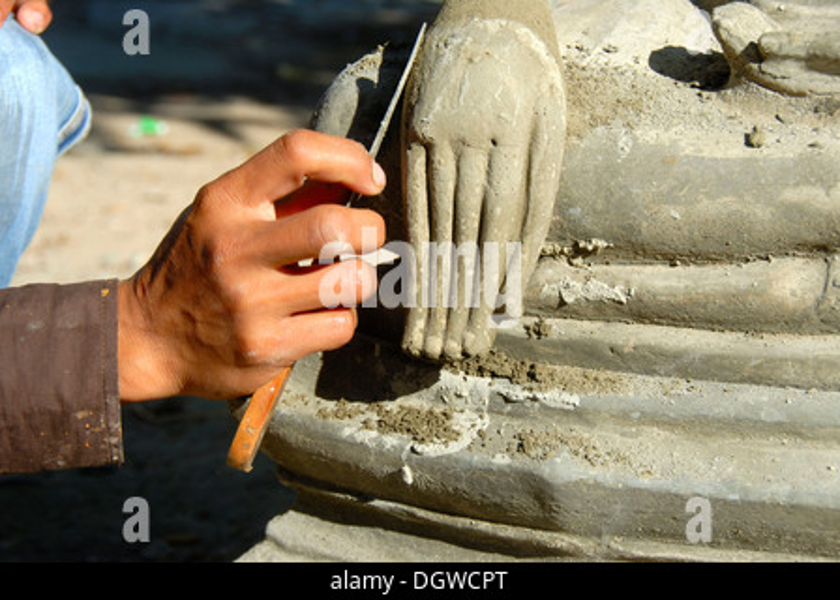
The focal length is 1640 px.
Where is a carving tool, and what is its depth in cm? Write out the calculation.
Pixel: (276, 385)
Edges: (235, 467), (422, 29)
Span in the image = √((422 − 235)² + (467 − 29)²) = 476 px
Actual span ≈ 22.0 cm
Depth = focal length × actual span ÷ span in the image = 1640 × 22.0 ÷ 476 = 75.8 cm
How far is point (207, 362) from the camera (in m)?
0.740
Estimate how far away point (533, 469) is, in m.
0.803
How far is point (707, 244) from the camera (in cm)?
79.9
